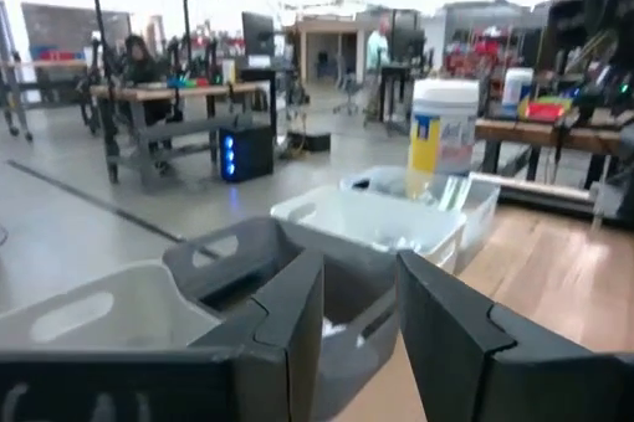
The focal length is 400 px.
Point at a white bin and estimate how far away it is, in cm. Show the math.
Position in the image: (388, 224)
Edge pixels: (298, 196), (455, 244)
Span in pixels = √((455 - 298)² + (244 - 196)²) = 164 px
Real span ≈ 20.4 cm
Depth = focal length × real span / span in pixels = 400 × 20.4 / 164 = 49.8 cm
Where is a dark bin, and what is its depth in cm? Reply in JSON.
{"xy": [219, 274], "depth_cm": 42.0}
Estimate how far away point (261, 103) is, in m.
4.126
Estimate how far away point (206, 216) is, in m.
2.857
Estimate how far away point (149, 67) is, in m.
3.389
